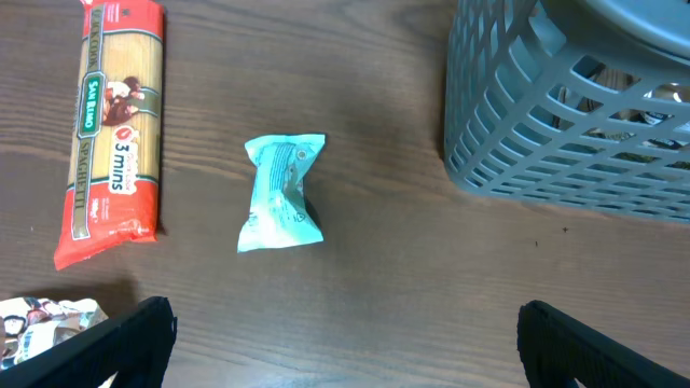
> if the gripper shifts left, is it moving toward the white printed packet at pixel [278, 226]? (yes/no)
yes
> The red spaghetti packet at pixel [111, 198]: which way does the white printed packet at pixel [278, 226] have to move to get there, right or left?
left
